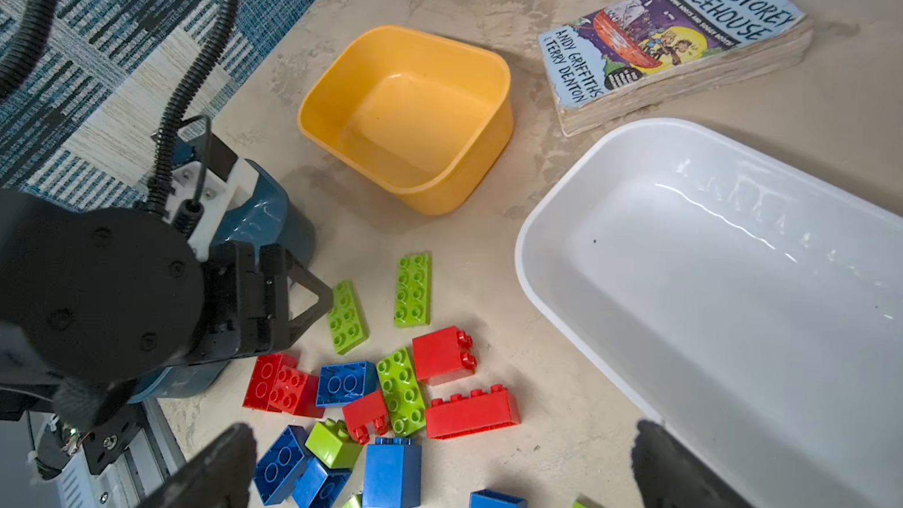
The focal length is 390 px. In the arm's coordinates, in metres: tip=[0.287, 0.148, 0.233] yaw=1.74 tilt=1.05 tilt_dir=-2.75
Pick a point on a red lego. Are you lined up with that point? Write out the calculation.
Red lego: at (456, 417)
Where the gripper would land if it went straight down: (558, 477)
Error right in the image ≈ -0.064 m
Error up in the image ≈ 0.034 m
Image right, in the arm's axes = (cos(yaw), sin(yaw)) = (cos(1.74), sin(1.74)) = (-0.168, 0.986)
Image up, in the arm's axes = (-sin(yaw), cos(yaw)) = (-0.986, -0.168)
Move = error right × image right + error up × image up = -0.064 × (-0.168, 0.986) + 0.034 × (-0.986, -0.168) = (-0.023, -0.069) m
Target = tip + move = (0.287, 0.148) + (-0.023, -0.069) = (0.264, 0.079) m
Length of the move = √((-0.023)² + (-0.069)²) = 0.073 m
Lined up (within 0.02 m)? 0.073 ≥ 0.02, so no
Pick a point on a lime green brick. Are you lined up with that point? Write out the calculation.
Lime green brick: at (402, 396)
Where the gripper would land if it went straight down: (558, 477)
Error right in the image ≈ -0.121 m
Error up in the image ≈ 0.054 m
Image right, in the arm's axes = (cos(yaw), sin(yaw)) = (cos(1.74), sin(1.74)) = (-0.168, 0.986)
Image up, in the arm's axes = (-sin(yaw), cos(yaw)) = (-0.986, -0.168)
Move = error right × image right + error up × image up = -0.121 × (-0.168, 0.986) + 0.054 × (-0.986, -0.168) = (-0.033, -0.128) m
Target = tip + move = (0.287, 0.148) + (-0.033, -0.128) = (0.254, 0.020) m
Length of the move = √((-0.033)² + (-0.128)²) = 0.132 m
Lined up (within 0.02 m)? 0.132 ≥ 0.02, so no
